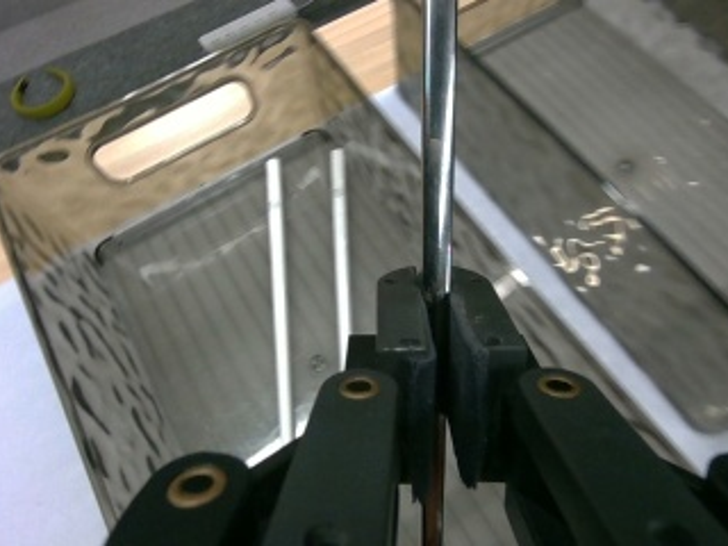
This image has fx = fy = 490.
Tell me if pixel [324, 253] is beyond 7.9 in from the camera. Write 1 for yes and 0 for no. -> 1
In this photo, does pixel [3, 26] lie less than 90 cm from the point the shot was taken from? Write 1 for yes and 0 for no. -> 0
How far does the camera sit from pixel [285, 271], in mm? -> about 261 mm
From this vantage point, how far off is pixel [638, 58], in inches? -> about 11.9 in
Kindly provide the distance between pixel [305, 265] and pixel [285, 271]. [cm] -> about 1.1 cm
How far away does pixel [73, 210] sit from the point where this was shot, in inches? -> about 10.0 in
